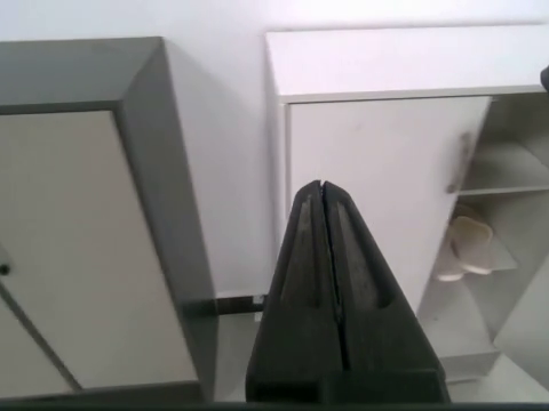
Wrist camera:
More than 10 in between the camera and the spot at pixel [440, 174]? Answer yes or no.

yes

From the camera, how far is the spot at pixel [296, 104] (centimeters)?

It's roughly 37.5 cm from the lens.

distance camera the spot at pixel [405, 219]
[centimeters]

I'd estimate 47.6 cm.

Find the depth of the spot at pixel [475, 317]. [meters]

That's 0.754 m.

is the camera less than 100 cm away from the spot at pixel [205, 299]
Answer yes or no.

yes

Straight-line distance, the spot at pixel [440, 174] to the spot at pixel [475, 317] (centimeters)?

Straight line: 47.5 cm.

